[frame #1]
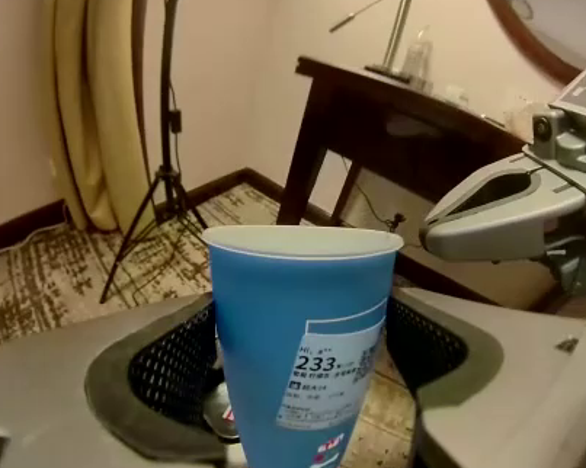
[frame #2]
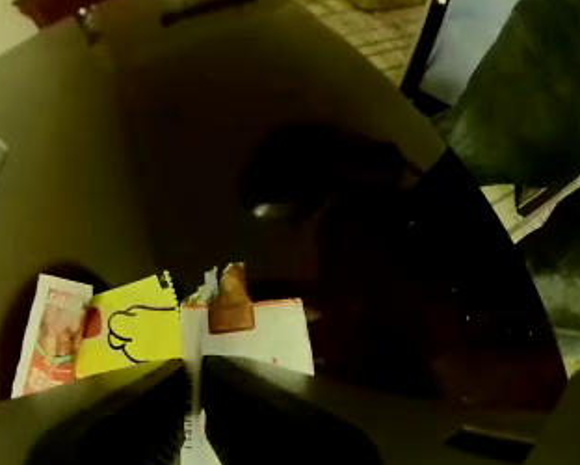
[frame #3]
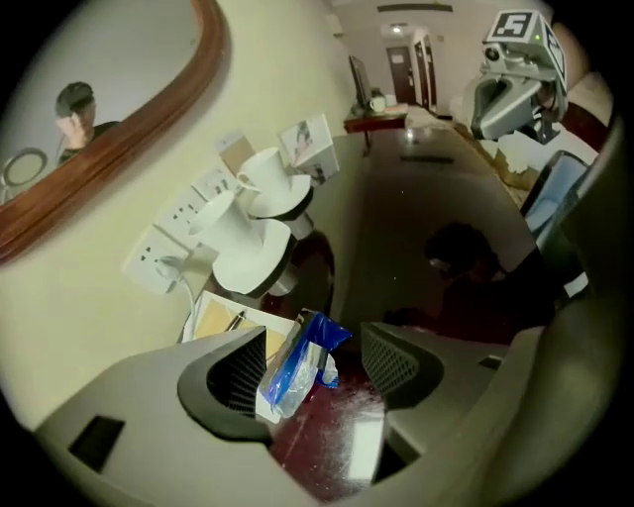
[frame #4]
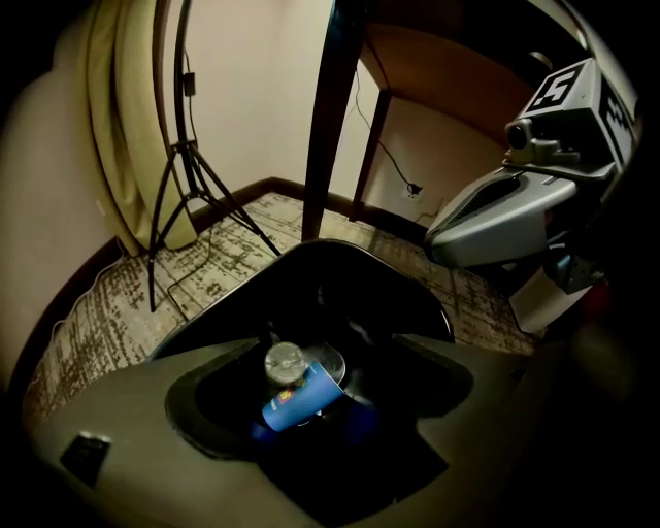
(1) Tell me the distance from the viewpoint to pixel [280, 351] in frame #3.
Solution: 117mm.
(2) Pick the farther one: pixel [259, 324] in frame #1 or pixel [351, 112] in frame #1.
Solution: Pixel [351, 112] in frame #1.
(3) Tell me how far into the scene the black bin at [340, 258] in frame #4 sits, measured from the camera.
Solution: 207mm.
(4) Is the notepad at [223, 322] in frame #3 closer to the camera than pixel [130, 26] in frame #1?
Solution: Yes.
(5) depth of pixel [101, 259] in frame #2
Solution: 157mm.
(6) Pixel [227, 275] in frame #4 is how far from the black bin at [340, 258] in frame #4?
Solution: 445mm.
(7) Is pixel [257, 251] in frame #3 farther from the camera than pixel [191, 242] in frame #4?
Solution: No.
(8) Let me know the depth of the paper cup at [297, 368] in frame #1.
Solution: 69mm.
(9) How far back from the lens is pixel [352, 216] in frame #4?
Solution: 792mm.
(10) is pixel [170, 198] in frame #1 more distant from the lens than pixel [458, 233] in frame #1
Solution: Yes.
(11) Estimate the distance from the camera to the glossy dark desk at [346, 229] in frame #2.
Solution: 175mm.
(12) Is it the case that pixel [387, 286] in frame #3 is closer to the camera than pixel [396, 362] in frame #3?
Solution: No.
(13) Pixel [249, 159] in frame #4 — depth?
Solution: 705mm.
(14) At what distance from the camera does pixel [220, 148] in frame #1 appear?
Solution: 957mm.
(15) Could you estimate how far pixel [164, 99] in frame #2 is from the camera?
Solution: 212mm.
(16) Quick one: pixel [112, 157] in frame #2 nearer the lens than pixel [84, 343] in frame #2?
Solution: No.
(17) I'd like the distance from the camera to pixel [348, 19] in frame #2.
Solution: 1788mm.
